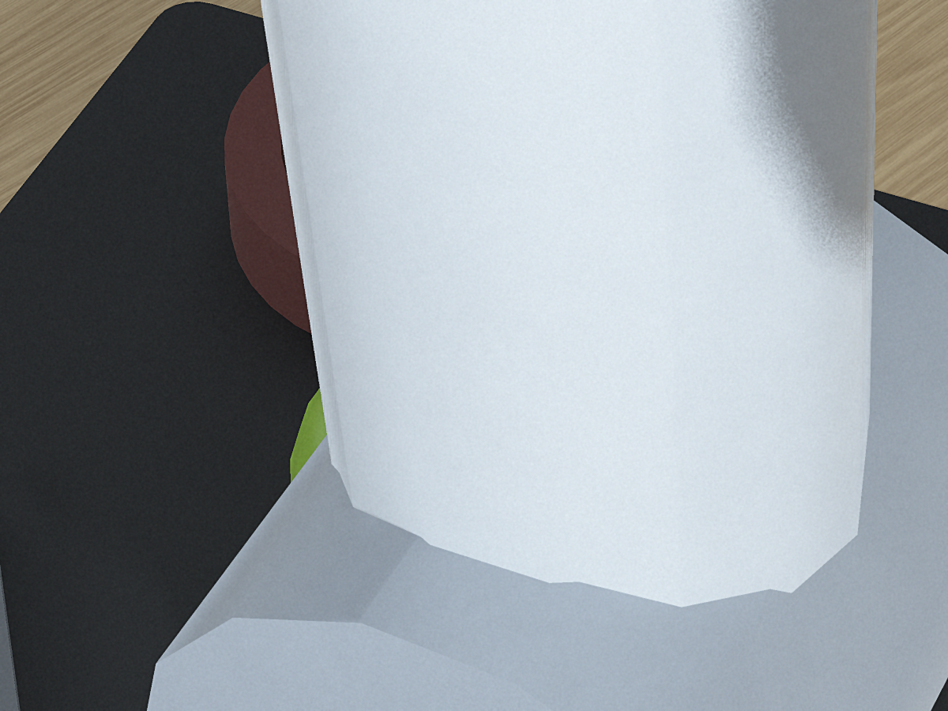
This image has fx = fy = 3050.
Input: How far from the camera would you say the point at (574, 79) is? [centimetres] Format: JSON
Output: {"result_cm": 36.4}
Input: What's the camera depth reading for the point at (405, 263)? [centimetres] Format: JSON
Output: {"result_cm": 39.3}
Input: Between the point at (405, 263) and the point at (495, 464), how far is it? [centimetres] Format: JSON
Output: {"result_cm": 3.5}
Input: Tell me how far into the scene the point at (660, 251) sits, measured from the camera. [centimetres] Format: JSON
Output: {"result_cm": 38.3}
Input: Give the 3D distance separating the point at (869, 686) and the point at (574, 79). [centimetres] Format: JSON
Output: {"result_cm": 12.6}
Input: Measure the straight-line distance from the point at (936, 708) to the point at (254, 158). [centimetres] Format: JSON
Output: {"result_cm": 21.2}
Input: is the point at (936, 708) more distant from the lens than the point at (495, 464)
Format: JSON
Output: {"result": true}
